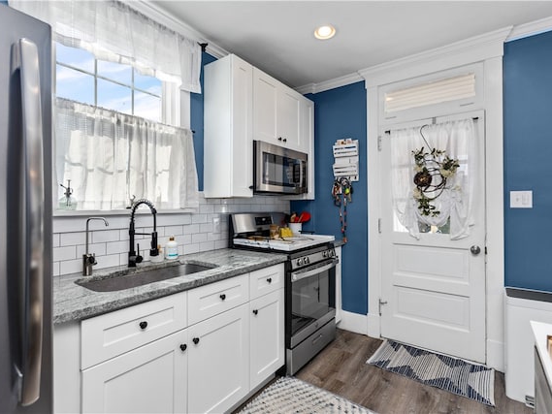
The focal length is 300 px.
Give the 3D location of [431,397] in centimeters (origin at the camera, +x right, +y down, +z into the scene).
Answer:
(105, 129, 201)

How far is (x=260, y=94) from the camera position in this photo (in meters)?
2.52

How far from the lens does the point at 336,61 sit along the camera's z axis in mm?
2759

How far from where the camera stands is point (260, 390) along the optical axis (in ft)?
6.88

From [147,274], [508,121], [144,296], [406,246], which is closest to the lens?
[144,296]

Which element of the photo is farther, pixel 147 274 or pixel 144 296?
pixel 147 274

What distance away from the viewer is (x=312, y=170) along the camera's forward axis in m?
3.26

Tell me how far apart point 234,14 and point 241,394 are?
249 cm

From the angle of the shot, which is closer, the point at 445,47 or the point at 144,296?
the point at 144,296

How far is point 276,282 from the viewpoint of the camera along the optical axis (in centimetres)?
216

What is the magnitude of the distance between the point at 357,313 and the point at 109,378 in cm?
238

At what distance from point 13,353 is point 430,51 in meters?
3.17

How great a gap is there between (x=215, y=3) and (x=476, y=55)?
2055 mm

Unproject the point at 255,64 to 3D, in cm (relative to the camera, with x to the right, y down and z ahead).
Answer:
(-19, -135, 285)

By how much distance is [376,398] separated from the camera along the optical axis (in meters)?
2.01

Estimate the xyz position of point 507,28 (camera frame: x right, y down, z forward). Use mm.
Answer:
(1730, -1331, 2198)

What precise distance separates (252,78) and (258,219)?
125cm

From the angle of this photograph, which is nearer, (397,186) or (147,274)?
(147,274)

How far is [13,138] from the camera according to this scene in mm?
749

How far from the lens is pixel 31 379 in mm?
765

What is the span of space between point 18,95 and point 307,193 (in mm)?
2624

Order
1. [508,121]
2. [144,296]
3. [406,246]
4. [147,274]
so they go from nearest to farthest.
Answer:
[144,296] < [147,274] < [508,121] < [406,246]

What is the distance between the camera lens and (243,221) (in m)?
2.70
